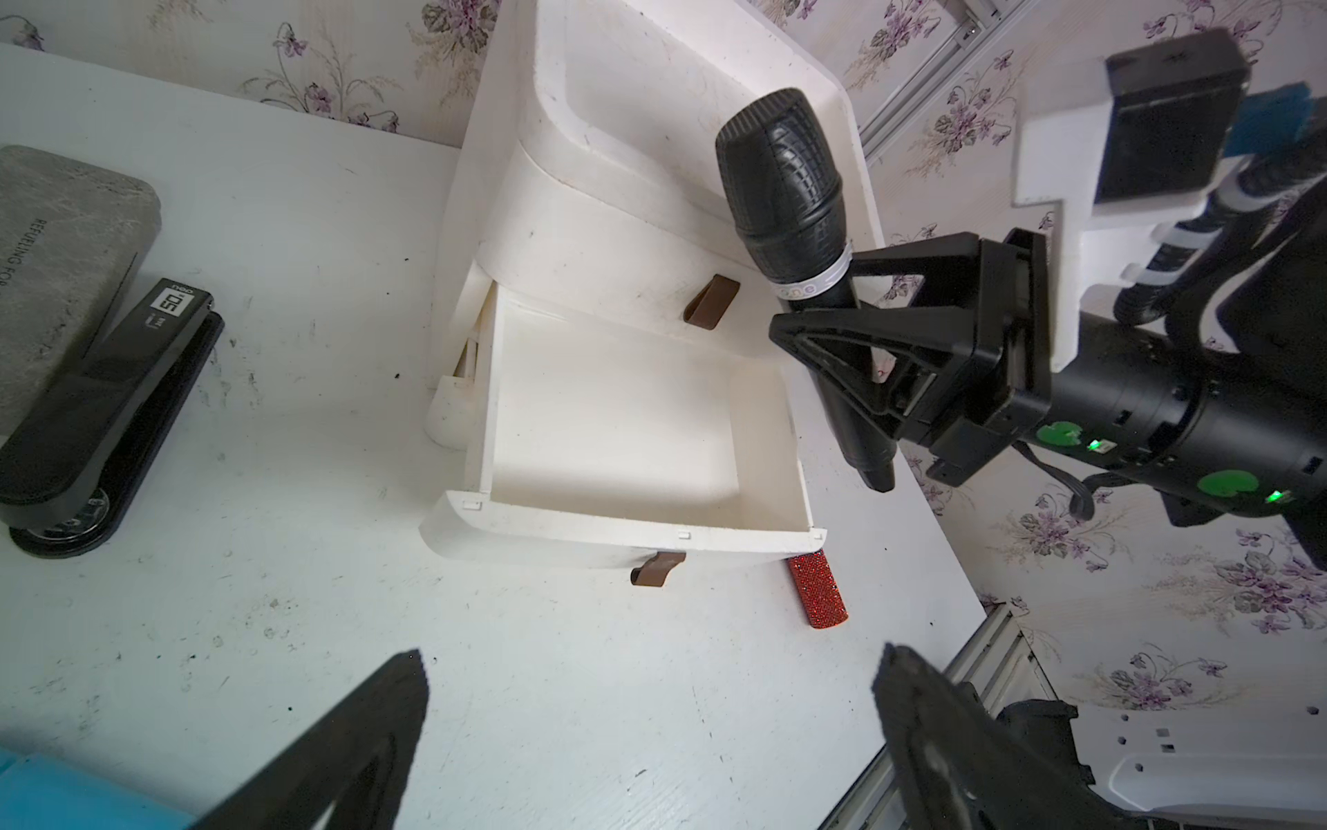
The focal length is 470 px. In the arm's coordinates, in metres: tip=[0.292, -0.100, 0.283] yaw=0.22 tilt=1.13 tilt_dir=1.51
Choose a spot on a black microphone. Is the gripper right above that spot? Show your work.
Black microphone: at (786, 195)
Where the gripper would land: (432, 713)
Offset right in the picture ≈ 0.045 m
Offset up in the picture ≈ 0.155 m
Picture right, in the arm's axes = (cos(yaw), sin(yaw)) = (cos(0.22), sin(0.22)) = (0.976, 0.218)
Picture up, in the arm's axes = (-sin(yaw), cos(yaw)) = (-0.218, 0.976)
Move = offset right × picture right + offset up × picture up = 0.045 × (0.976, 0.218) + 0.155 × (-0.218, 0.976) = (0.010, 0.161) m
New position = tip + move = (0.292, -0.100) + (0.010, 0.161) = (0.302, 0.061) m
Length of the move = √(0.010² + 0.161²) = 0.161 m
Lined up (within 0.02 m)? 0.161 ≥ 0.02, so no
